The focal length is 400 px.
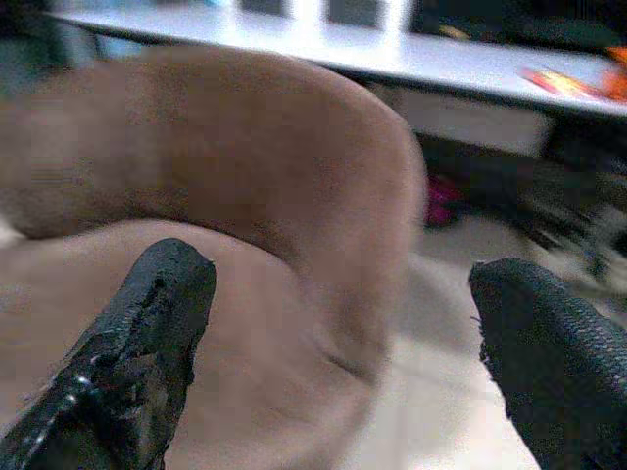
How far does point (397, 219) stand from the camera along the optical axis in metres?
0.565

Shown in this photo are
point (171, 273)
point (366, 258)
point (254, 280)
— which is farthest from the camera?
point (254, 280)

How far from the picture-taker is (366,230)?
0.562 metres

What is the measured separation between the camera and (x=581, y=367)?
6.6 cm

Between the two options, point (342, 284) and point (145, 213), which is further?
point (145, 213)

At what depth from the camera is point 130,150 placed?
850 millimetres

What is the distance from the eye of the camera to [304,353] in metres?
0.636

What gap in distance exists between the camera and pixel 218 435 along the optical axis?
1.700ft

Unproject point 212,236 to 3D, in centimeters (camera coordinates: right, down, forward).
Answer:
(-22.2, 1.2, 87.4)

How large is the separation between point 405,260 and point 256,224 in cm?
37.3

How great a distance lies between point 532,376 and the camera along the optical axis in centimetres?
8.0

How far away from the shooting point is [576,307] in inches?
2.84

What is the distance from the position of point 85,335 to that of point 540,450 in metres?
0.085

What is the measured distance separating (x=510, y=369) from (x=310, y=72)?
0.776m

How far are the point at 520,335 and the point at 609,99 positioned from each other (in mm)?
971

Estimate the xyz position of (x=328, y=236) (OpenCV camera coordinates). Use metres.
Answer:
(0.022, 0.008, 0.605)

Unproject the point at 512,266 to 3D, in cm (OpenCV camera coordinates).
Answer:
(4.6, 0.8, 9.2)

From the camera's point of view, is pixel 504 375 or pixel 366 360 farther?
pixel 366 360

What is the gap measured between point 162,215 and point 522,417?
917mm

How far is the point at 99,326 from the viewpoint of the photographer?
66mm

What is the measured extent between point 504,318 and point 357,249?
46.6 centimetres

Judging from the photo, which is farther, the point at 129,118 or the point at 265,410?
the point at 129,118

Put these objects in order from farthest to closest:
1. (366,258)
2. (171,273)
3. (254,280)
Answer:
1. (254,280)
2. (366,258)
3. (171,273)
